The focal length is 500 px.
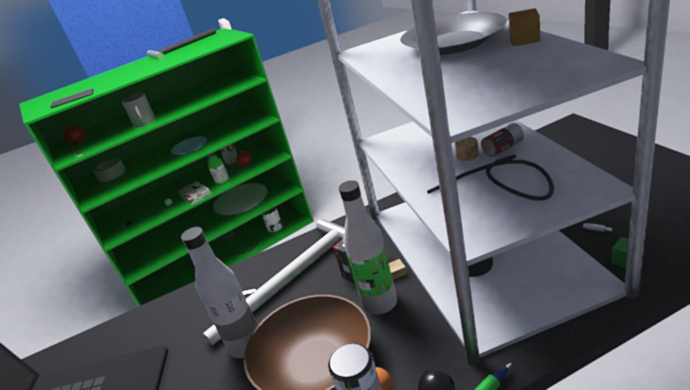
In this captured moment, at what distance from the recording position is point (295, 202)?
251.6 cm

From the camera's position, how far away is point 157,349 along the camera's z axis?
0.85 m

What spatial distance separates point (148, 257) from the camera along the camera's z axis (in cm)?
215.8

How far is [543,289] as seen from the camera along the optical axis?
0.77 m

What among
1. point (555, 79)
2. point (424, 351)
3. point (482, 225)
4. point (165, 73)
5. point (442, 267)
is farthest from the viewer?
point (165, 73)

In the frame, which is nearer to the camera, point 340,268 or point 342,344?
point 342,344

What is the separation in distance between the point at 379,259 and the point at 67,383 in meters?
0.56

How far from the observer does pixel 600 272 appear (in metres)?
0.77

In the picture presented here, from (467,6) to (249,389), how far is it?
28.78 inches

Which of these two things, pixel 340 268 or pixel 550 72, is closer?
pixel 550 72

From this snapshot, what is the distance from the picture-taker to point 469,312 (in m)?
0.64

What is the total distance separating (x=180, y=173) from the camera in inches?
91.27

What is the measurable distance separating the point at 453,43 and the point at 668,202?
0.48 m

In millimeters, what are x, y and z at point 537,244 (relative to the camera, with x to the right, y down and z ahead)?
(326, 85, 856)

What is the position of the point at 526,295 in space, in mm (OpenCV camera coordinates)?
(277, 153, 769)

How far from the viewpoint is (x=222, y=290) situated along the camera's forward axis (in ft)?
2.42

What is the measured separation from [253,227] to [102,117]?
2.765 ft
